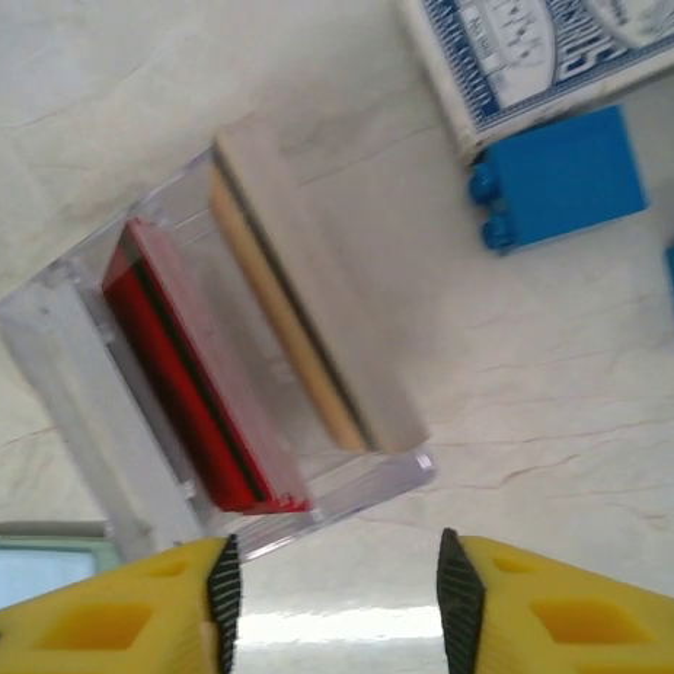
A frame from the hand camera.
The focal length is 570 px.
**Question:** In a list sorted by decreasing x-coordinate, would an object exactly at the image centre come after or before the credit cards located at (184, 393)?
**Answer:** before

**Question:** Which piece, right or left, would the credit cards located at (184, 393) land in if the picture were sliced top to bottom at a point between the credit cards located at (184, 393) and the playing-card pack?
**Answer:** left

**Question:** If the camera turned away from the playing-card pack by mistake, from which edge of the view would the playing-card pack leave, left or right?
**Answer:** right

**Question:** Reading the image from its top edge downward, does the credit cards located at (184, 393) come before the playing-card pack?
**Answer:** no

